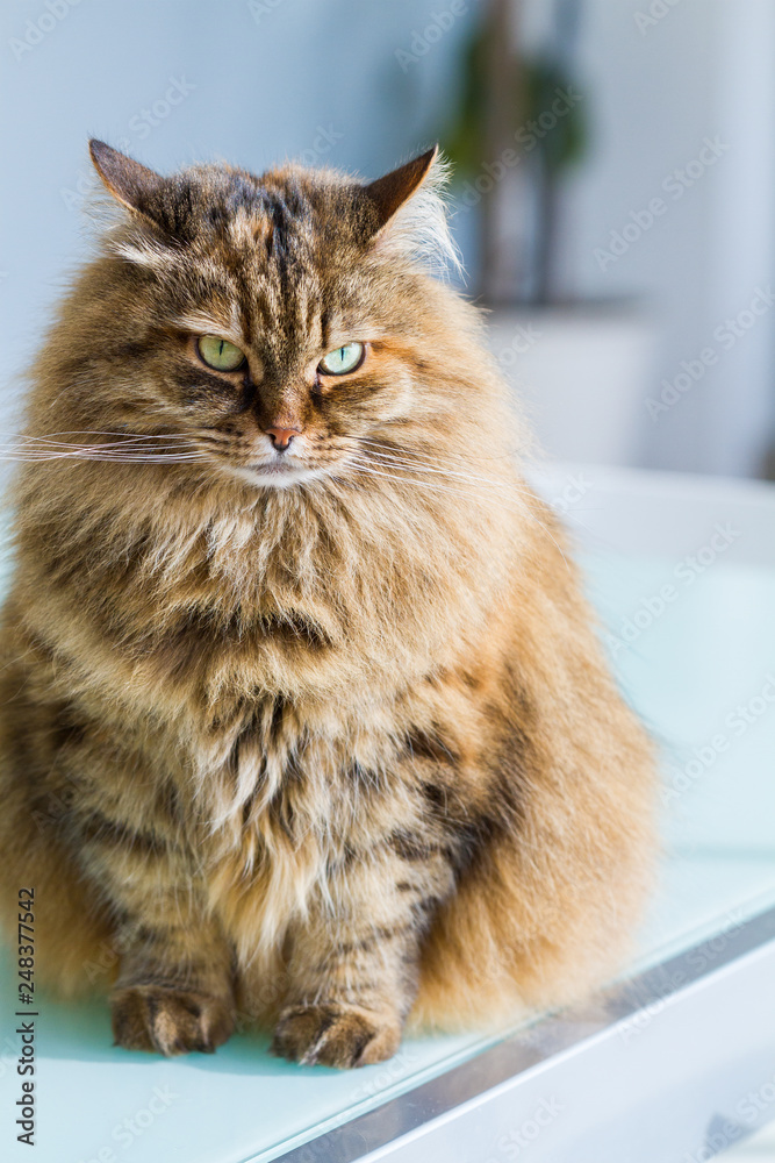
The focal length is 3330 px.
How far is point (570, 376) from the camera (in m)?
3.05
